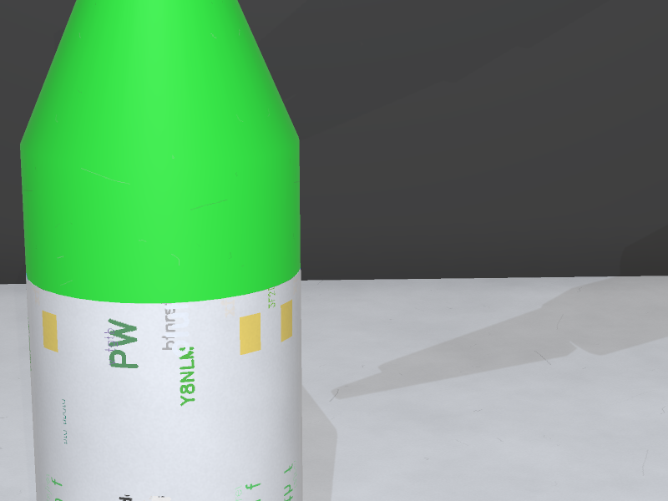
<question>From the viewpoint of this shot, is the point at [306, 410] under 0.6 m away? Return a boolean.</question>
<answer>false</answer>
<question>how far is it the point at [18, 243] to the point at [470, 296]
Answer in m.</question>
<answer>~0.280 m</answer>
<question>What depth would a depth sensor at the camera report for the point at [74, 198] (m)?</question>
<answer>~0.434 m</answer>
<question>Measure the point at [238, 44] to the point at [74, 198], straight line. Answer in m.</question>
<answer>~0.059 m</answer>
